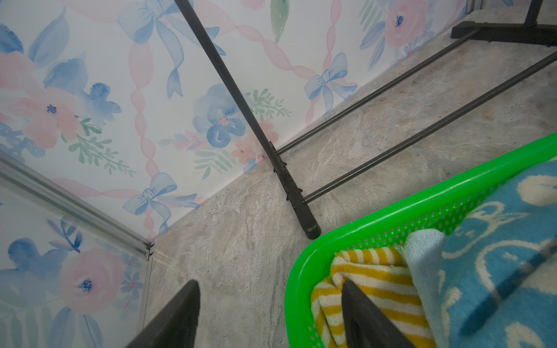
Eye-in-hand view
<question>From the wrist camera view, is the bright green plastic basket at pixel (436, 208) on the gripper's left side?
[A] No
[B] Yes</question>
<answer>A</answer>
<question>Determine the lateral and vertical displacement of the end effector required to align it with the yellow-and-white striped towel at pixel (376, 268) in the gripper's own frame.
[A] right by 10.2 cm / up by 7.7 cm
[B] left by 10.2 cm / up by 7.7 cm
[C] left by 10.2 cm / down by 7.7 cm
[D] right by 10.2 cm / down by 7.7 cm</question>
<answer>D</answer>
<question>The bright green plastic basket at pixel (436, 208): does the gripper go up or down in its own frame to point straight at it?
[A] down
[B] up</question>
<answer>A</answer>
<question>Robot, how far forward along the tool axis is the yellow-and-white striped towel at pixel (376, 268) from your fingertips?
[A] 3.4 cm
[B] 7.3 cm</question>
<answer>B</answer>
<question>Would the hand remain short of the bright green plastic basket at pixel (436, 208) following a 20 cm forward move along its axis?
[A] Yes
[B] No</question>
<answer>B</answer>
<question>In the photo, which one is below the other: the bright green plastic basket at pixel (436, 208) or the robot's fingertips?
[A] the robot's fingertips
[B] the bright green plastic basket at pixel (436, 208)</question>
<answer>A</answer>
